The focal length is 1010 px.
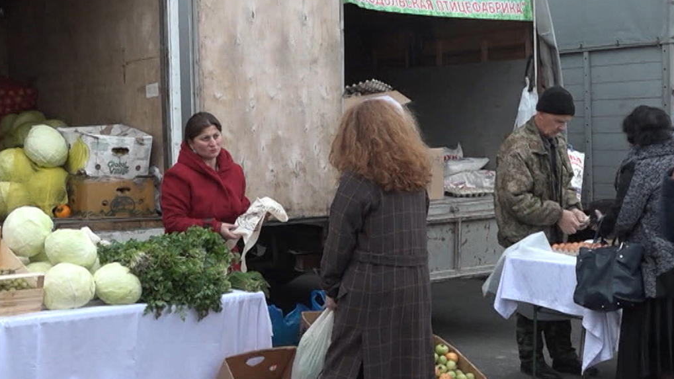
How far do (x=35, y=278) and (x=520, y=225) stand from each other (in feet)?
10.2

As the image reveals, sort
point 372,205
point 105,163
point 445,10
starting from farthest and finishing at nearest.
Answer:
point 445,10 > point 105,163 > point 372,205

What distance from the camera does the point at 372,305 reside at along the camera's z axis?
4374 millimetres

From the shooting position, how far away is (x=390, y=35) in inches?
417

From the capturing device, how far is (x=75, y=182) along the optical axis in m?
6.69

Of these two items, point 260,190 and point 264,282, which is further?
point 260,190

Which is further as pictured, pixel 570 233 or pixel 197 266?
pixel 570 233

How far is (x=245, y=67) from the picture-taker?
265 inches

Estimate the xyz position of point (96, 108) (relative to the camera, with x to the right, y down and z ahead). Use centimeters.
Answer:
(-184, -62, 766)

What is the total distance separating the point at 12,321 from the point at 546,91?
3437 mm

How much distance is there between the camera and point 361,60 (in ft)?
35.6

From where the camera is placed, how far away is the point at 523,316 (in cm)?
651

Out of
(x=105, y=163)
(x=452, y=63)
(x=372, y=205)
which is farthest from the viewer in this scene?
(x=452, y=63)

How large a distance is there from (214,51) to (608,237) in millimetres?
2770

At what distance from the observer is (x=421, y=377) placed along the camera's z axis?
4466mm

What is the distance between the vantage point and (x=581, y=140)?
9.95 metres

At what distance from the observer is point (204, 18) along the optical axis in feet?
21.5

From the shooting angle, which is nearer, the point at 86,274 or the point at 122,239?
the point at 86,274

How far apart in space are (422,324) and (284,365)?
995mm

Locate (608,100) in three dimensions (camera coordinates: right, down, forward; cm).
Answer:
(259, -85, 963)

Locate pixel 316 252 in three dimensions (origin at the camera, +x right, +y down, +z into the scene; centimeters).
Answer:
(-15, 46, 733)

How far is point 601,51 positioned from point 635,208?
4540 millimetres

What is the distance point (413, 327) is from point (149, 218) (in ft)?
8.53
